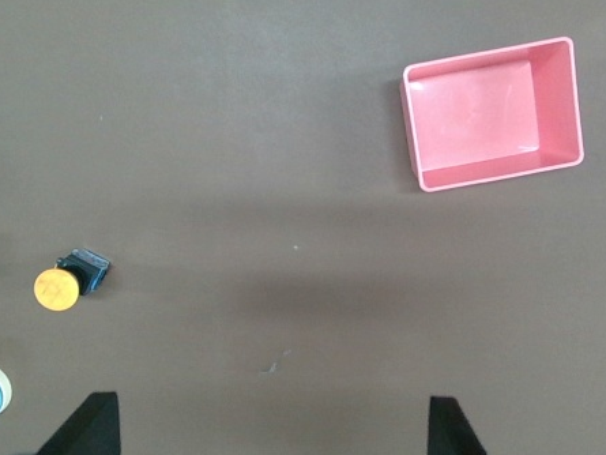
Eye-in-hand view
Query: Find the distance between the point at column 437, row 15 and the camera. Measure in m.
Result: 0.494 m
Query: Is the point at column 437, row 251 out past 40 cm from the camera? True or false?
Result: true
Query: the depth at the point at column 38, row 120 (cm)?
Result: 51.9 cm
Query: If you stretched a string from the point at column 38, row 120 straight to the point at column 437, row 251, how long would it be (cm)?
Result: 41.9 cm
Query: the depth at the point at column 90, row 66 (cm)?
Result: 50.8 cm
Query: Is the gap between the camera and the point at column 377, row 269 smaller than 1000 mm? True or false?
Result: true
